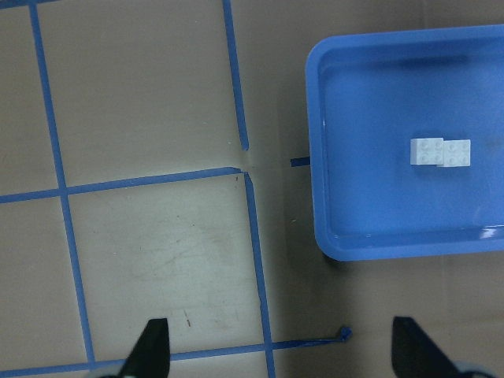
the blue tray at 382,90 from gripper fingertips - 37.5 cm.
